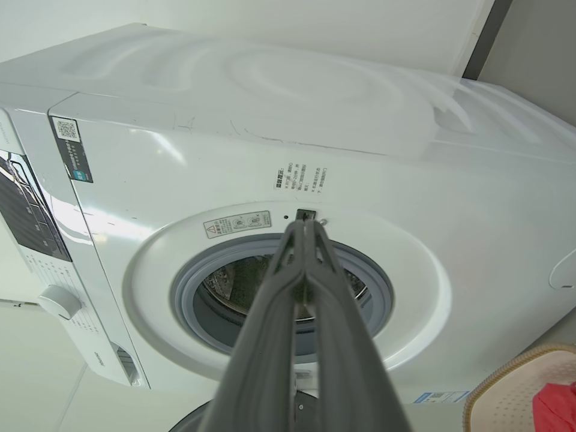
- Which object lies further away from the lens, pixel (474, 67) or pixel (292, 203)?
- pixel (474, 67)
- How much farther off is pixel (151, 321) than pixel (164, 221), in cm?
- 16.0 cm
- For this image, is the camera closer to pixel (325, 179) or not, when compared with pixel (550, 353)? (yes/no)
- yes
